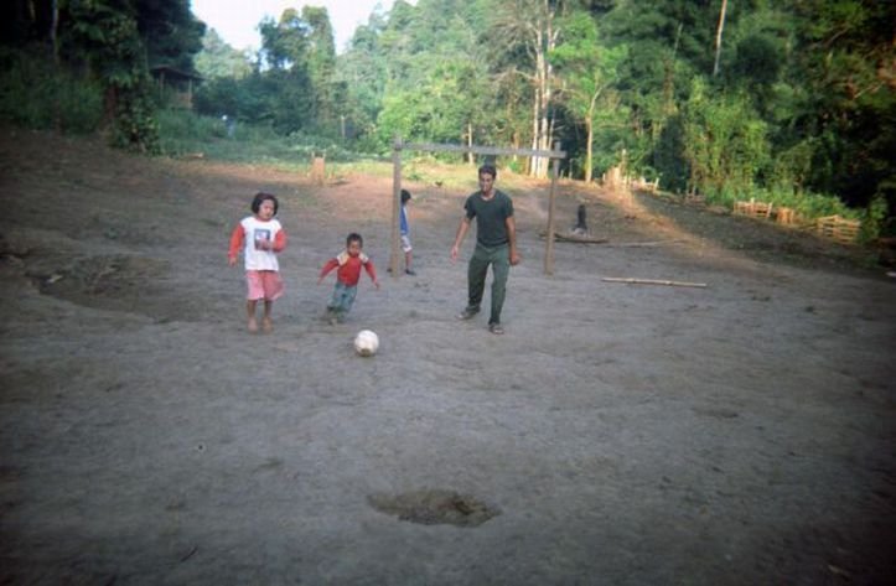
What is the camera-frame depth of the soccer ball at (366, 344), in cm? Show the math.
Edge pixels: (366, 329), (366, 356)
Real span across the view ≈ 26.3 cm
Apparent span = 356 − 329 = 27 px
Focal length ≈ 610 px
Depth = focal length × real span / apparent span = 610 × 26.3 / 27 = 594.2 cm
